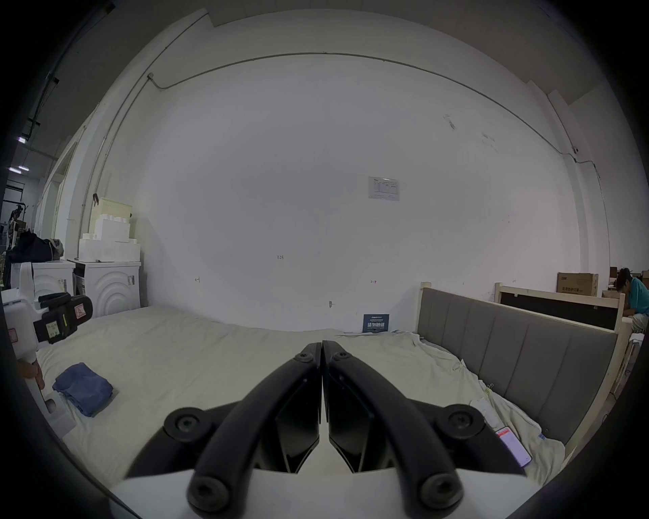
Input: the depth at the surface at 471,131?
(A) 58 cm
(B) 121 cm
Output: (B)
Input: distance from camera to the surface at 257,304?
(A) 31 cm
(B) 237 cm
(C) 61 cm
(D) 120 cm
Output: (D)
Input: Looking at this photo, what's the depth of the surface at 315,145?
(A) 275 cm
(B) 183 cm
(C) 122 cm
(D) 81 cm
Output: (C)
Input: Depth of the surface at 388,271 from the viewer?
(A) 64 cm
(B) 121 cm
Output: (B)
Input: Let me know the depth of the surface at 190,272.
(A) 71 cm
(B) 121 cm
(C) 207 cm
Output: (B)
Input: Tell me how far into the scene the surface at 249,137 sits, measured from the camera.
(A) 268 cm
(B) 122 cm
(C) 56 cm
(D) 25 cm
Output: (B)
